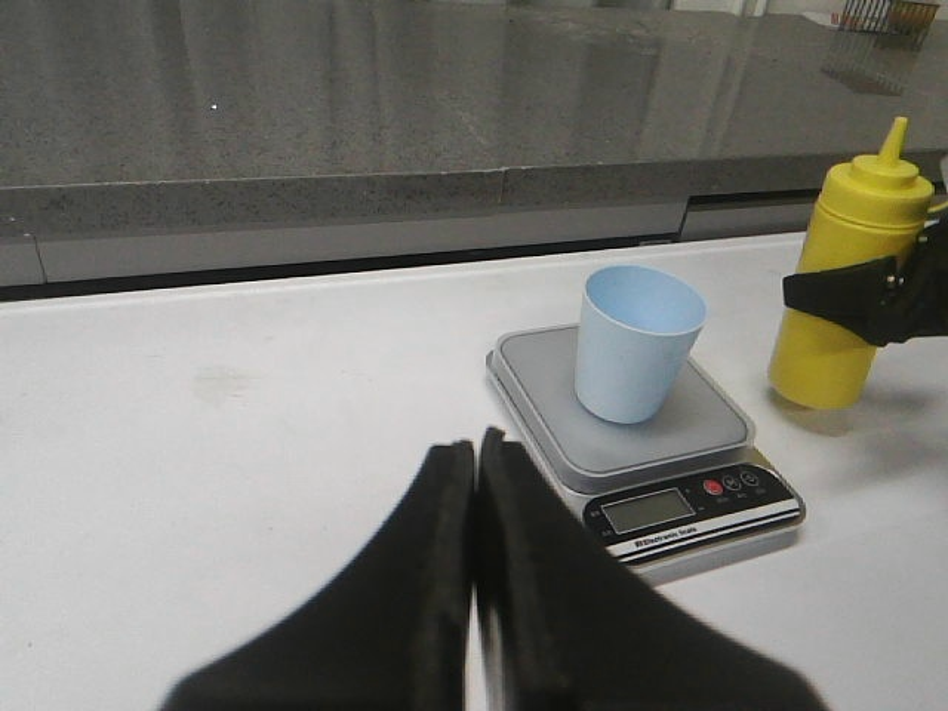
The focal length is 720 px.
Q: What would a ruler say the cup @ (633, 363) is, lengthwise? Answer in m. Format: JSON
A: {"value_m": 0.100}
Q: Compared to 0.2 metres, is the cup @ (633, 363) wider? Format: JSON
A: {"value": false}
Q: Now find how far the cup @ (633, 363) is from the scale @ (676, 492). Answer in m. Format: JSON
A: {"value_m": 0.088}
